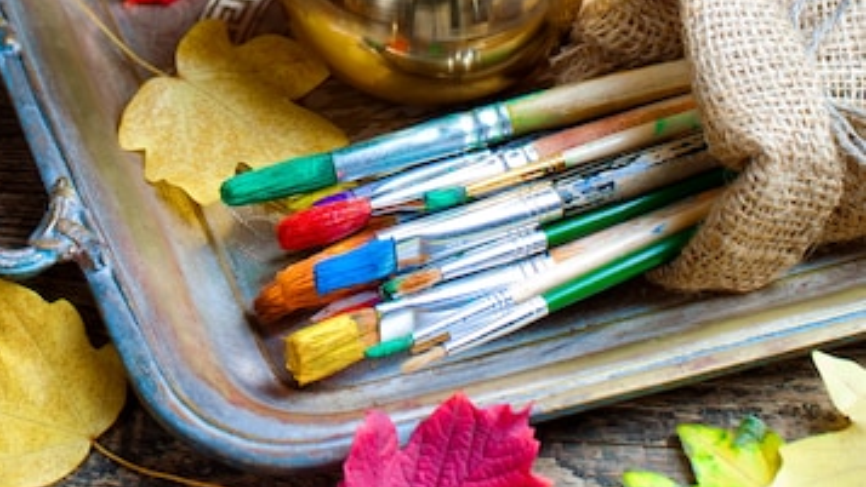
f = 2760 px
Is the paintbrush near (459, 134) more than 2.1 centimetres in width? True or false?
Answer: false
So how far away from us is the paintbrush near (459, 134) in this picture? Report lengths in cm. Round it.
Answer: about 81 centimetres
